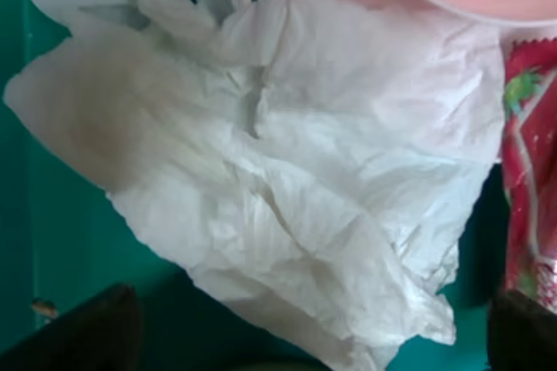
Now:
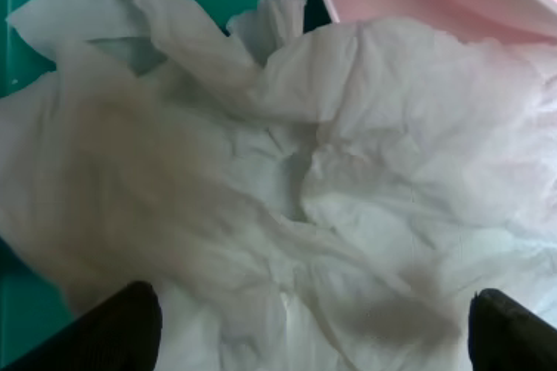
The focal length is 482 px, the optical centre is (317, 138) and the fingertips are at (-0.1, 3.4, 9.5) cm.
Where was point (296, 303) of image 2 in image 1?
[258, 200]
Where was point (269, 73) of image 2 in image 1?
[225, 31]
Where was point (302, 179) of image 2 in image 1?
[254, 110]
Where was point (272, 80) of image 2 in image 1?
[227, 37]
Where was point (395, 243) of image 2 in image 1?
[325, 157]
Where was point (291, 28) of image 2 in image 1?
out of view
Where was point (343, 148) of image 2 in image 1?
[280, 86]
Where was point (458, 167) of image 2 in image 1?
[368, 101]
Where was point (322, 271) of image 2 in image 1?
[276, 177]
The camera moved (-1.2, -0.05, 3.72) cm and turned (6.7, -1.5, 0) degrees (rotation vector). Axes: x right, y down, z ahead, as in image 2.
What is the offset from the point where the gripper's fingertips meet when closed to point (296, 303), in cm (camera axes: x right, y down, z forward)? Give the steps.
Same point in image 1: (258, 200)
Lens distortion: small
Without the rotation = (258, 200) rotated by (-6.7, 1.5, 0) degrees = (270, 258)
Parallax in y = 258 - 303 = -45 px
Pixels from centre = 258 - 138 = 120 px
Depth = (focal length · move down - pixels from centre · move ahead) / parallax = (482 · (-0.05) - 120 · 3.72) / (-45) = (-24.1 - 446.4) / (-45) = -470.5 / (-45) = 10.5 cm
Right of the camera = (x - centre x) · depth / focal length = (296 - 317) · 10.5 / 482 = -0.5 cm
Down from the camera = (y - centre y) · depth / focal length = (303 - 138) · 10.5 / 482 = 3.6 cm
Offset = (right, down, depth) - fingertips = (-0.5, 3.6, 10.5) - (-0.1, 3.4, 9.5) = (-0.4, 0.2, 1.0) cm
Is that point where the fingertips would close? maybe
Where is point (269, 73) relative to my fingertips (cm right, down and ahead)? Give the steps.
Same point in image 1: (225, 31)
Lens distortion: small
Without the rotation = (225, 31) rotated by (-6.7, 1.5, 0) degrees = (240, 89)
Parallax in x = 240 - 269 = -29 px
Pixels from centre = 240 - 317 = -77 px
Depth = (focal length · move right - pixels from centre · move ahead) / parallax = (482 · (-1.2) - (-77) · 3.72) / (-29) = (-578.4 - (-286.44)) / (-29) = -291.96 / (-29) = 10.1 cm
Right of the camera = (x - centre x) · depth / focal length = (269 - 317) · 10.1 / 482 = -1.0 cm
Down from the camera = (y - centre y) · depth / focal length = (73 - 138) · 10.1 / 482 = -1.4 cm
Offset = (right, down, depth) - fingertips = (-1.0, -1.4, 10.1) - (-0.1, 3.4, 9.5) = (-0.9, -4.8, 0.6) cm
Is that point where the fingertips would close? no
